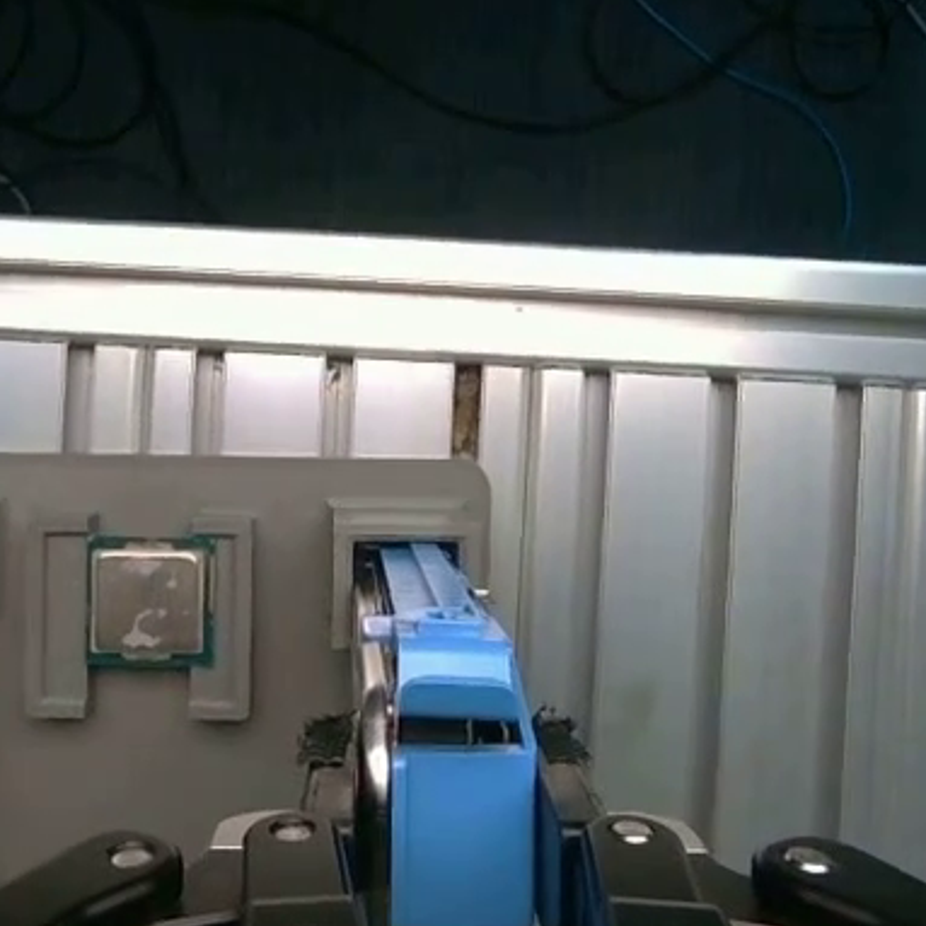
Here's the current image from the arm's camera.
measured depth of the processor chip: 0.273 metres.
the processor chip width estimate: 0.033 metres.
